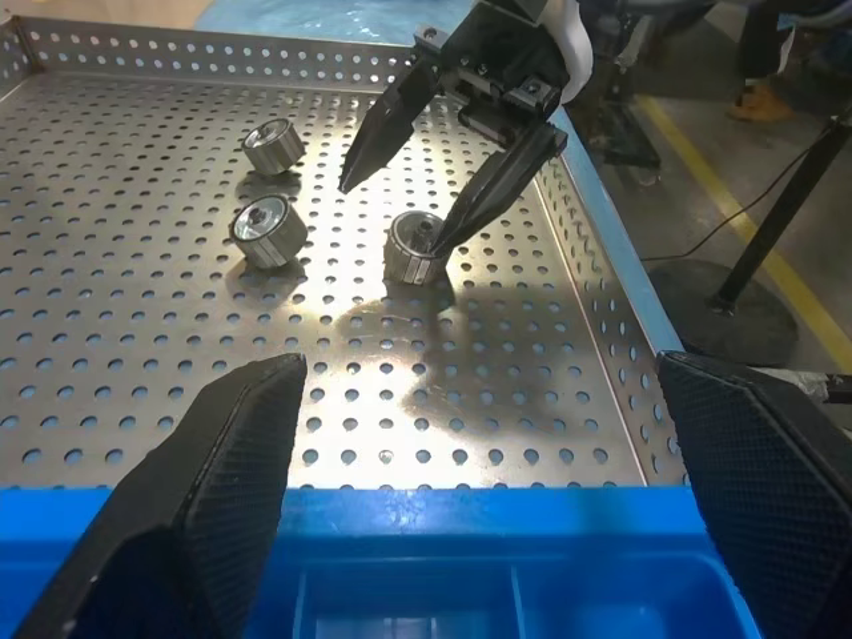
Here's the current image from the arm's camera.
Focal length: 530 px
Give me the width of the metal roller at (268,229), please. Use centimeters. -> about 3.3 cm
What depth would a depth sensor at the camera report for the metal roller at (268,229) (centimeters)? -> about 26.2 cm
